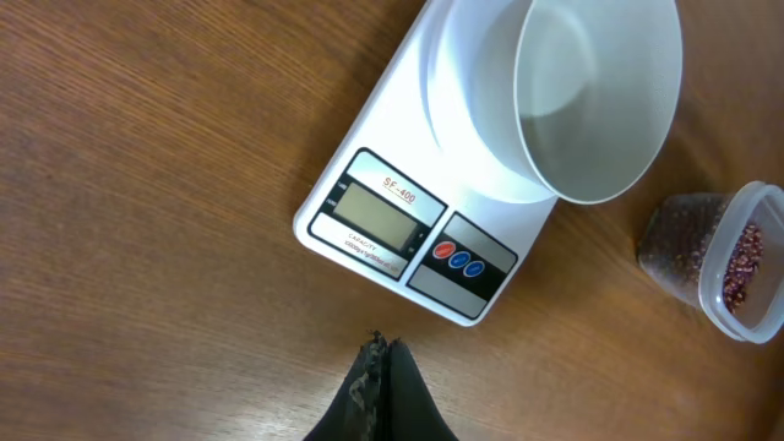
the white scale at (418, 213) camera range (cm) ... 23.6
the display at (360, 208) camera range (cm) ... 22.1
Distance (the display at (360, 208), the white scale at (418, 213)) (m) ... 0.036
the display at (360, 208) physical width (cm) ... 1.9
